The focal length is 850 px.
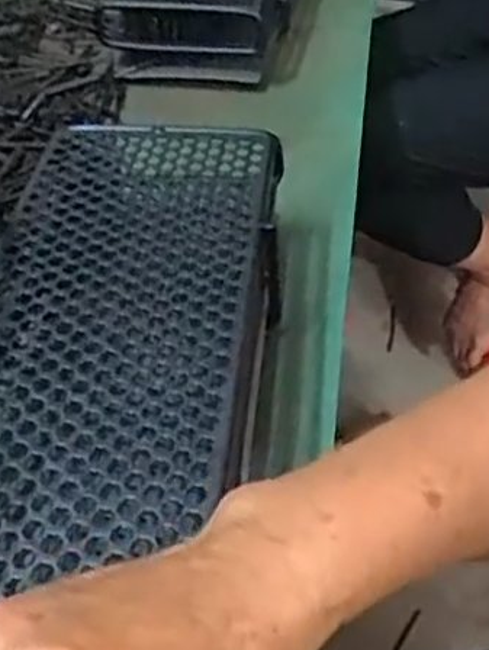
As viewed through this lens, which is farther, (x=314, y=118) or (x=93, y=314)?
(x=314, y=118)

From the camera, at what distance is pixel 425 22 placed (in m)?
0.942

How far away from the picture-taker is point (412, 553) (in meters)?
0.257

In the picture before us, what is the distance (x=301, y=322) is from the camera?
53.9 cm

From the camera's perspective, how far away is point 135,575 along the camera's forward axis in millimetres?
234

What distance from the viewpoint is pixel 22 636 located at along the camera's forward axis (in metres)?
0.203

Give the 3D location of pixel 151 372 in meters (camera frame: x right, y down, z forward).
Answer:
(-0.042, 0.021, 0.396)

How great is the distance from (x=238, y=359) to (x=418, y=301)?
1157 mm

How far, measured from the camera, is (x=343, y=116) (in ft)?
2.291

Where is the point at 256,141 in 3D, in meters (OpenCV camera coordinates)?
(0.007, -0.115, 0.526)

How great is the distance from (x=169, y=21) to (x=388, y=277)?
840mm

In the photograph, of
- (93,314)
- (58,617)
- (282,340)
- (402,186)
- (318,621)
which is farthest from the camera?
(402,186)

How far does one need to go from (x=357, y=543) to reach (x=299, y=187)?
409mm

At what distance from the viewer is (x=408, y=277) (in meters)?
1.477

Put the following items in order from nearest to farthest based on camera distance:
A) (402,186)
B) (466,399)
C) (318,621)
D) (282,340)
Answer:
(318,621), (466,399), (282,340), (402,186)

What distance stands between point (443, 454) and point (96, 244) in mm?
250

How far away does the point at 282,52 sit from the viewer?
0.749 meters

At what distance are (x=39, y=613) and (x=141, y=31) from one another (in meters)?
0.634

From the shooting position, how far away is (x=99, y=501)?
35.1 centimetres

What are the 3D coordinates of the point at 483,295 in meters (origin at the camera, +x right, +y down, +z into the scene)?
(0.331, -0.042, 1.175)

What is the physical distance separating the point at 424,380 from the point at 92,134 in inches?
35.70

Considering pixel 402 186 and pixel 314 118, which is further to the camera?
pixel 402 186

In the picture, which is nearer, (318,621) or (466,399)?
(318,621)
